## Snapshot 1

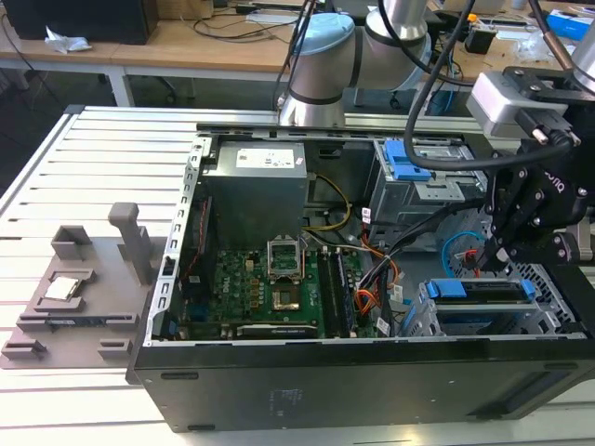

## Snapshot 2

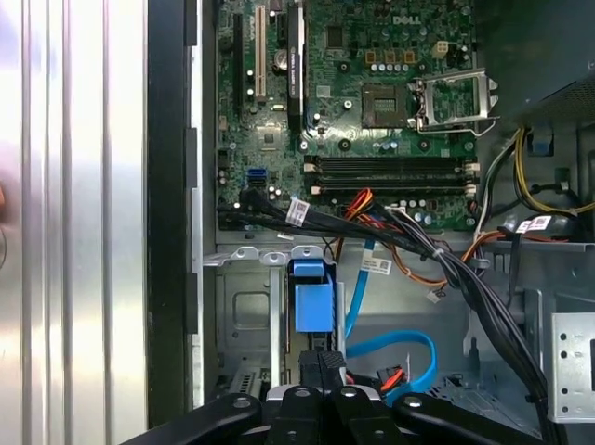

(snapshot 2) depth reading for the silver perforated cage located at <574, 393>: 20.1 centimetres.
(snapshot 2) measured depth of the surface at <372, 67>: 34.2 centimetres.
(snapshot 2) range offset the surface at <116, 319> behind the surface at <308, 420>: 26.3 centimetres.
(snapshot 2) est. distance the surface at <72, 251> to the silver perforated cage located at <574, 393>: 41.0 centimetres.
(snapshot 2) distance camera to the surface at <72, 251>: 35.9 centimetres.
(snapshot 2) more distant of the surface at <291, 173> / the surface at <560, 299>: The surface at <291, 173>.
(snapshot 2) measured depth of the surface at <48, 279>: 35.8 centimetres.
